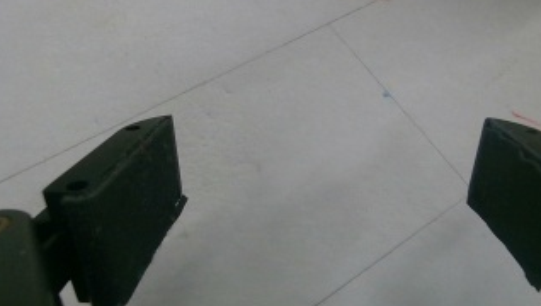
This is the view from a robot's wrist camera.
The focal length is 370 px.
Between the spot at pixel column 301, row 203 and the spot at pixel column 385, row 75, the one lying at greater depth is the spot at pixel column 385, row 75.
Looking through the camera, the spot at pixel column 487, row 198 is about 3.4 inches away.
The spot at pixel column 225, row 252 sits 4.7 inches from the camera.
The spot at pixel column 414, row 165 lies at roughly 5.3 inches from the camera.
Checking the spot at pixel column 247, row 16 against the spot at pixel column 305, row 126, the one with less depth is the spot at pixel column 305, row 126.
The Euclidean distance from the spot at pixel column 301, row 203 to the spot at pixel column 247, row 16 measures 3.5 inches.
